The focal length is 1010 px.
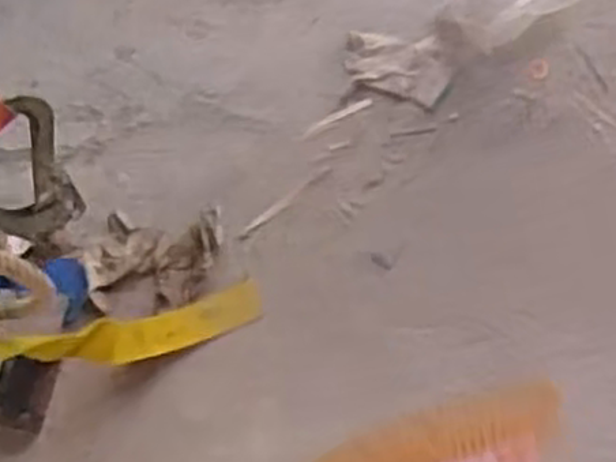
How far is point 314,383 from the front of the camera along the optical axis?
1.27 metres

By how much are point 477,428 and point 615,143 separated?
43.9cm

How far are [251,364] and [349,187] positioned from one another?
0.27 meters

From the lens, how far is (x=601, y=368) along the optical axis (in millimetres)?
1248

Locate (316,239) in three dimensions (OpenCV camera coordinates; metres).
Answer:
(0.012, 0.010, 1.340)

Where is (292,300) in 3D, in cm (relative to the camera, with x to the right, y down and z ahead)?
(-1.9, 8.9, 131.1)

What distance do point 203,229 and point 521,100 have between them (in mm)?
470

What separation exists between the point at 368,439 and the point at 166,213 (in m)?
0.40

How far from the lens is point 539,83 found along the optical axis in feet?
4.53

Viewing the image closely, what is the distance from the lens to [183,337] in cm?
127.3

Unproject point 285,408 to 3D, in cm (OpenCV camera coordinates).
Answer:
(-2.6, 21.5, 125.1)

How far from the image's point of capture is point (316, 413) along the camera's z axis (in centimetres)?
126.0

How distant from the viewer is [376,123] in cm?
137.9

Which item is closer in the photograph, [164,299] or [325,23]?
[164,299]

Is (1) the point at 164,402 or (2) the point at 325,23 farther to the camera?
(2) the point at 325,23

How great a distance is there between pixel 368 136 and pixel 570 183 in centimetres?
28.1

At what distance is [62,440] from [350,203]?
0.47m

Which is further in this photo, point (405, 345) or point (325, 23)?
point (325, 23)

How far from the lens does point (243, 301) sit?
1.28m

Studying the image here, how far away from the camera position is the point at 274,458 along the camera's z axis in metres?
1.22

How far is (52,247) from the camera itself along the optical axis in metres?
1.02
